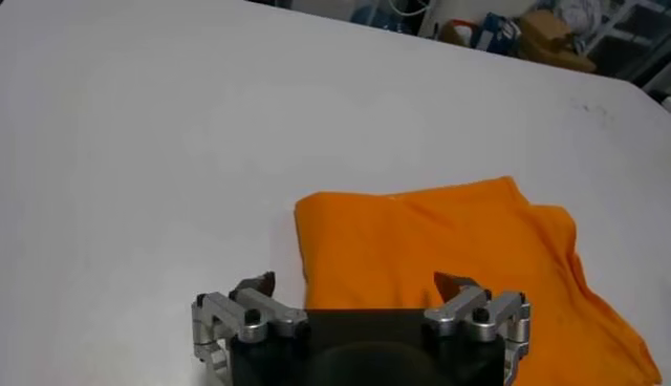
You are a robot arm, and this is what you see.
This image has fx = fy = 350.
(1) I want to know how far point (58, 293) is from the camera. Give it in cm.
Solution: 19.7 centimetres
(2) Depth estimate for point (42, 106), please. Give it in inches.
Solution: 10.7 inches
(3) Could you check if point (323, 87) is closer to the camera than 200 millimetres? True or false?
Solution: false
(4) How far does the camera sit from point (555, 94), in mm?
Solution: 643 millimetres
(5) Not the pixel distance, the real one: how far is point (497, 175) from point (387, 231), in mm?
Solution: 202 millimetres
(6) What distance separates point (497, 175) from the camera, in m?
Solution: 0.410 metres
